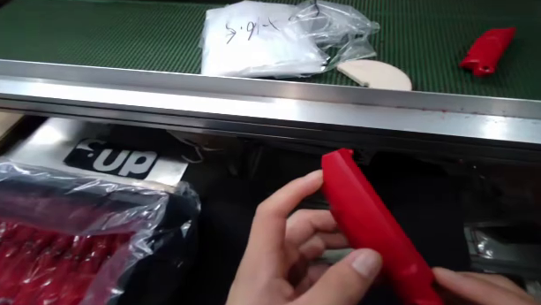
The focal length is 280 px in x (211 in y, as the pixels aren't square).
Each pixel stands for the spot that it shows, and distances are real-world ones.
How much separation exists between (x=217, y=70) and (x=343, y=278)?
30.8 centimetres

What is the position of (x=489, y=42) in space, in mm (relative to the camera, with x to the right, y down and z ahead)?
(274, -182, 309)

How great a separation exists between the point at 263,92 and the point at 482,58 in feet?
0.875

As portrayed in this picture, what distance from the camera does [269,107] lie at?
0.315 m

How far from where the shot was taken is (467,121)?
0.283m

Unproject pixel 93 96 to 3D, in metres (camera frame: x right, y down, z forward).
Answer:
(-0.223, -0.096, 0.361)

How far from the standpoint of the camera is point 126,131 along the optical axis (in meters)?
0.619

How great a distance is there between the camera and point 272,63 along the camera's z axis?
32.7 centimetres

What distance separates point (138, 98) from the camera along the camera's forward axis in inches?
13.92

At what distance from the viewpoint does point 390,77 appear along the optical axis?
307mm

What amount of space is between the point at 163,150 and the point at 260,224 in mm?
473

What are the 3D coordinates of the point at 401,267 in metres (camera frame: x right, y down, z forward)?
(0.071, 0.082, 0.162)

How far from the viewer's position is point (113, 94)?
0.358 metres

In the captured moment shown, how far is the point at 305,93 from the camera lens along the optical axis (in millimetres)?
313

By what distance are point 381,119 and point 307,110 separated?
0.084 m

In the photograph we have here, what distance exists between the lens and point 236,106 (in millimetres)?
318

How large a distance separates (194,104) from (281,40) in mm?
152
